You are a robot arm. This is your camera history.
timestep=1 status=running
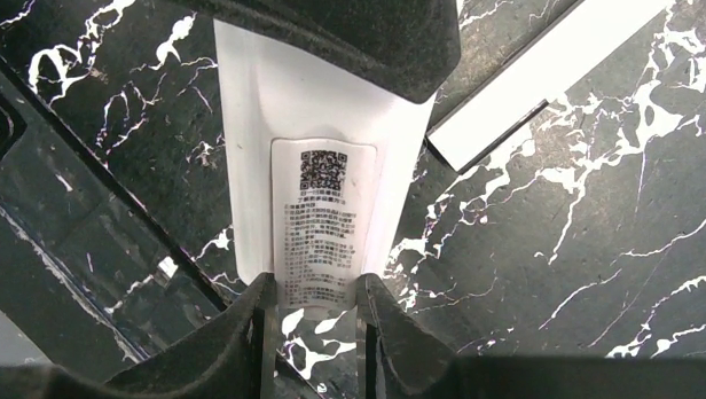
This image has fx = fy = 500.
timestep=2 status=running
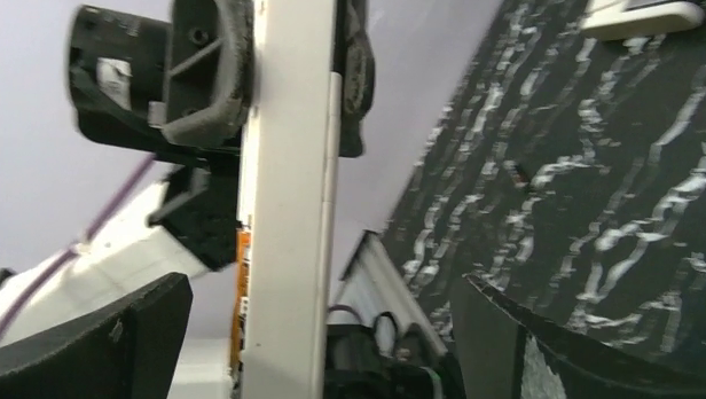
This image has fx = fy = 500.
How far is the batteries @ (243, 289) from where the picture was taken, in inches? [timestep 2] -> 4.9
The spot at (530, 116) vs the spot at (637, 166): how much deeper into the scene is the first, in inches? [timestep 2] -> 5.5
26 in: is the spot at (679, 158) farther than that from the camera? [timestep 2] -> No.
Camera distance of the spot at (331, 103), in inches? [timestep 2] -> 5.0
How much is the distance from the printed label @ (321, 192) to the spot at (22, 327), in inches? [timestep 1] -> 11.8
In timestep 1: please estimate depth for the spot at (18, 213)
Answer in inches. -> 11.9
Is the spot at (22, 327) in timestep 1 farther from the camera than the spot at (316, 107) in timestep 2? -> Yes.
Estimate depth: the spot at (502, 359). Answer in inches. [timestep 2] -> 4.1
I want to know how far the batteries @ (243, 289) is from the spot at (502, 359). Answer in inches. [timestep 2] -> 2.5
